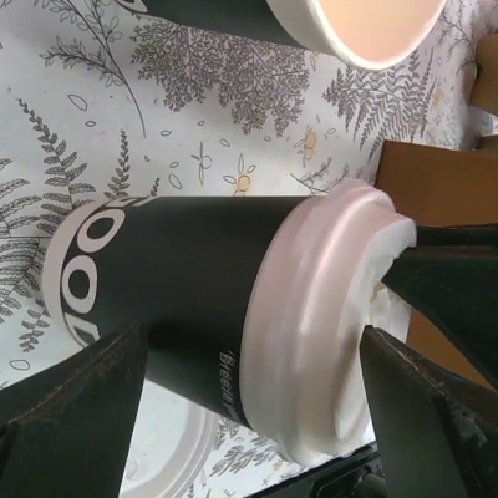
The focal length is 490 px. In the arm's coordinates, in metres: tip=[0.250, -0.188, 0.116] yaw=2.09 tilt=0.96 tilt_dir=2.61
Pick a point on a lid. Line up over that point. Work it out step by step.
Lid: pixel (333, 250)
Going straight down, the gripper lands at: (253, 336)
Error right in the picture ≈ 0.006 m
Error up in the picture ≈ 0.032 m
Picture right, in the arm's axes = (cos(yaw), sin(yaw)) = (cos(2.09), sin(2.09)) = (-0.496, 0.868)
Picture up, in the arm's axes = (-sin(yaw), cos(yaw)) = (-0.868, -0.496)
Move = error right × picture right + error up × picture up = 0.006 × (-0.496, 0.868) + 0.032 × (-0.868, -0.496) = (-0.031, -0.011) m
Target = tip + move = (0.250, -0.188) + (-0.031, -0.011) = (0.219, -0.199) m
Length of the move = √((-0.031)² + (-0.011)²) = 0.033 m
Lined up to begin with (within 0.02 m)? 0.033 ≥ 0.02, so no
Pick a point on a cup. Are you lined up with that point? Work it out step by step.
Cup: pixel (252, 291)
Going straight down, the gripper lands at: (253, 336)
Error right in the picture ≈ -0.011 m
Error up in the picture ≈ 0.023 m
Picture right, in the arm's axes = (cos(yaw), sin(yaw)) = (cos(2.09), sin(2.09)) = (-0.496, 0.868)
Picture up, in the arm's axes = (-sin(yaw), cos(yaw)) = (-0.868, -0.496)
Move = error right × picture right + error up × picture up = -0.011 × (-0.496, 0.868) + 0.023 × (-0.868, -0.496) = (-0.015, -0.021) m
Target = tip + move = (0.250, -0.188) + (-0.015, -0.021) = (0.235, -0.209) m
Length of the move = √((-0.015)² + (-0.021)²) = 0.026 m
Lined up (within 0.02 m)? 0.026 ≥ 0.02, so no
